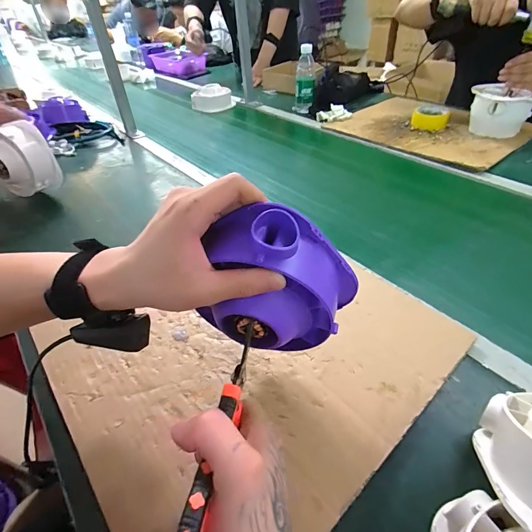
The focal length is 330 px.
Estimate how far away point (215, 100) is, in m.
1.17
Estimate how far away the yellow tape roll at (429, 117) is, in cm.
94.5
